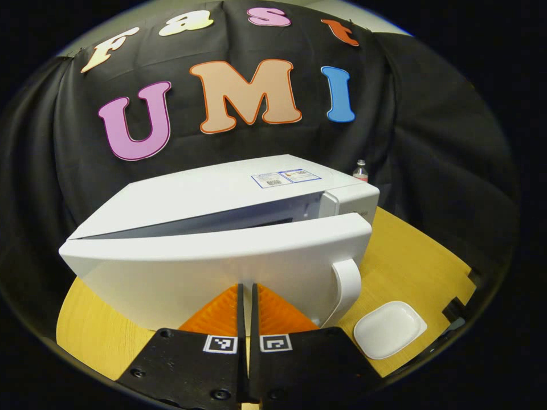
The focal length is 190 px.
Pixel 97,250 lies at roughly 9.7 centimeters from the camera.
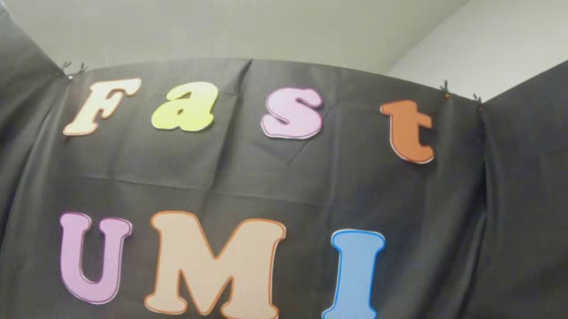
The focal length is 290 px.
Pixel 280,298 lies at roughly 67.9 centimeters from the camera.
